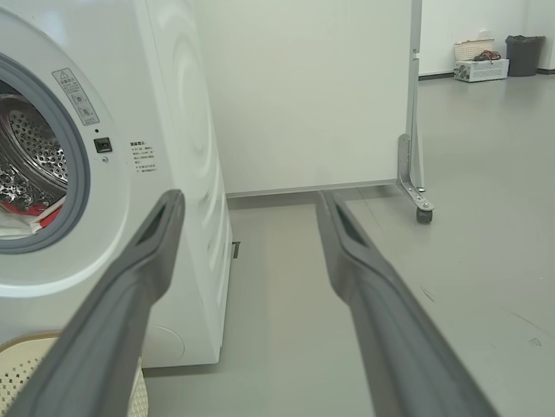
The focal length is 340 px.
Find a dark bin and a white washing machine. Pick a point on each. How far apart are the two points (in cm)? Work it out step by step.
Dark bin: pixel (522, 47), depth: about 236.3 cm
White washing machine: pixel (1, 67), depth: about 44.3 cm
Gap in the image plane: about 250.6 cm
Depth gap = 236.3 - 44.3 = 192.0 cm
Straight-line distance = sqrt(gap in the image plane^2 + depth gap^2) = sqrt(250.6^2 + 192.0^2) = 315.7 cm
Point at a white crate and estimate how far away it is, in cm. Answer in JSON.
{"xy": [470, 71], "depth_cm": 254.2}
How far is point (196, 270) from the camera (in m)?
0.558
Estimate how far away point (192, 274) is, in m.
0.559
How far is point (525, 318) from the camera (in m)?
0.676
